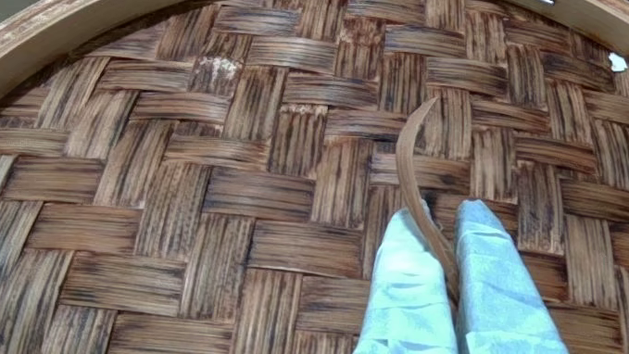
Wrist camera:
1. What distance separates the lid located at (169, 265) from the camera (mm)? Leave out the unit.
145
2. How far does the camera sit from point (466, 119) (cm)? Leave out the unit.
16.8
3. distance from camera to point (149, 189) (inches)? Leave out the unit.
6.2
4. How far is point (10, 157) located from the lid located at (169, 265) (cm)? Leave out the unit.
5.4
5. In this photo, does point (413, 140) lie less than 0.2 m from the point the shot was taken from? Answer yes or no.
yes
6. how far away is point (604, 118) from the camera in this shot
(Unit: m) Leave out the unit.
0.171
